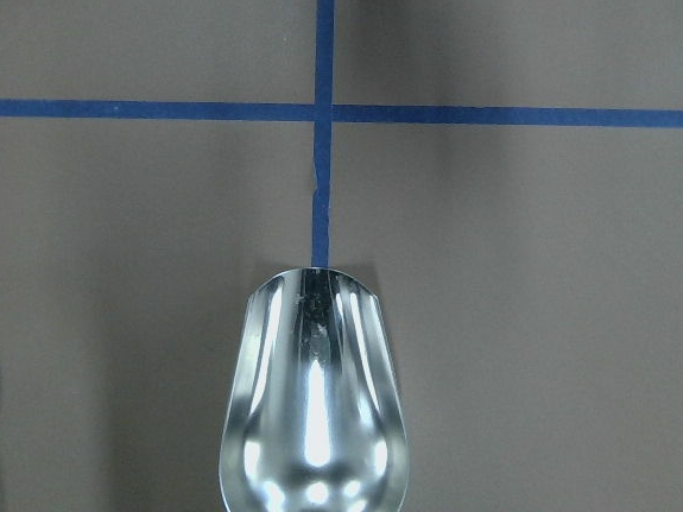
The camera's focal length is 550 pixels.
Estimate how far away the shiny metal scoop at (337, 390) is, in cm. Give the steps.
Actual span ≈ 8.7 cm
Endpoints: (233, 390), (396, 390)
Span in pixels = 396 - 233 = 163 px
Depth = focal length · actual span / span in pixels = 550 · 8.7 / 163 = 29.4 cm
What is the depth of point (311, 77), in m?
0.31
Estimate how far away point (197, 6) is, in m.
0.31
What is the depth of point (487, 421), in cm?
31.7
